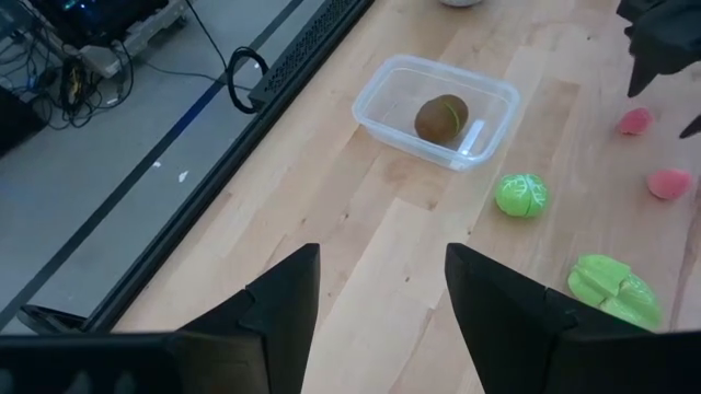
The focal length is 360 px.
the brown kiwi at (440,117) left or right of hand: right
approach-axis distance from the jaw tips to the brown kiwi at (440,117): 0.315m
